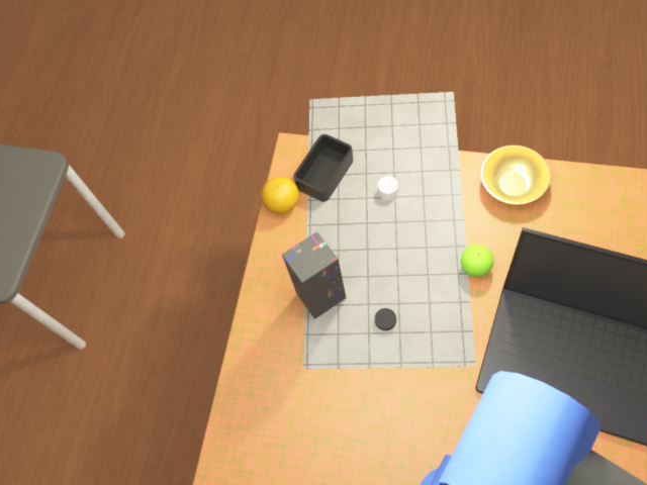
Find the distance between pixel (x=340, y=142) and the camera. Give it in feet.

4.8ft

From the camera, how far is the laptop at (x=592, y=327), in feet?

4.2ft

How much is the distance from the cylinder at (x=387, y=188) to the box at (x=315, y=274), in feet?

1.0ft

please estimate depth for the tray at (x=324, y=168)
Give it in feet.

4.9ft

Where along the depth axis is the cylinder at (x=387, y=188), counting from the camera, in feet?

4.7ft

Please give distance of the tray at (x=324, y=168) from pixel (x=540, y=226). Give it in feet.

1.5ft

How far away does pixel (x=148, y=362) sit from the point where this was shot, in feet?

7.0ft

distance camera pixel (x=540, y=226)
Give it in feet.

4.6ft

